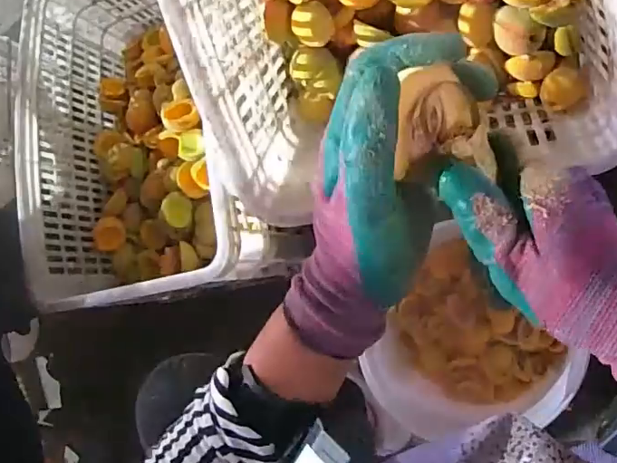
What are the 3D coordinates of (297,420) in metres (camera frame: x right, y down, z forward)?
(-0.011, 0.108, 0.311)

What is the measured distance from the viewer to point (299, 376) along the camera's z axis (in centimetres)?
29.7

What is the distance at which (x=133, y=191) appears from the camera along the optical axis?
2.890 ft

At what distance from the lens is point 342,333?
0.937ft

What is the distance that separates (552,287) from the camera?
0.229 meters

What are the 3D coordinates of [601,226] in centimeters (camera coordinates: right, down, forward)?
(13.6, -0.1, 23.5)

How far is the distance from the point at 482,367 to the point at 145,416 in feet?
1.396

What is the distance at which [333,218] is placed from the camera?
0.256 m

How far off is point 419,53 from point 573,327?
145 millimetres

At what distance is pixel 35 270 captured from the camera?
0.739m

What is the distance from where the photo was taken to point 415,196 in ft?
0.883

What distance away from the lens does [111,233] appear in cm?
89.2

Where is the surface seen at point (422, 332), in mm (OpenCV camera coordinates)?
(141, 130, 695)

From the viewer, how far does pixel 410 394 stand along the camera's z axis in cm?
64.5
